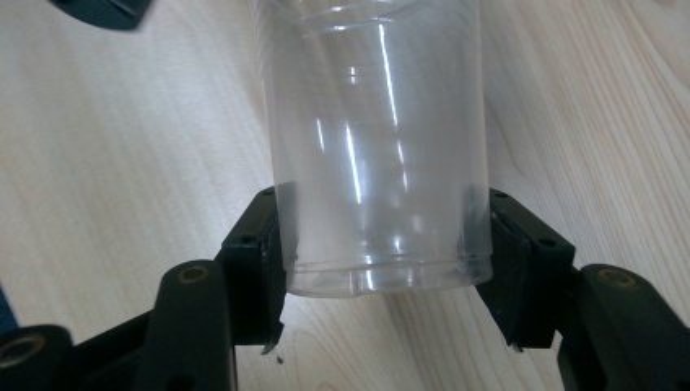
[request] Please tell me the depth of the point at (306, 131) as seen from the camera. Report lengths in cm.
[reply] approximately 7.9 cm
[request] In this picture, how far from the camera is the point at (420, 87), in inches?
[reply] approximately 3.0 in
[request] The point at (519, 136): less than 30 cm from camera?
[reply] yes
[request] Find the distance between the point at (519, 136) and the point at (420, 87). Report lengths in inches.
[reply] approximately 4.5 in
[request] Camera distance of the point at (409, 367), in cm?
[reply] approximately 17.4 cm
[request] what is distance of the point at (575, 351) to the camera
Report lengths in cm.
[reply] approximately 6.5 cm
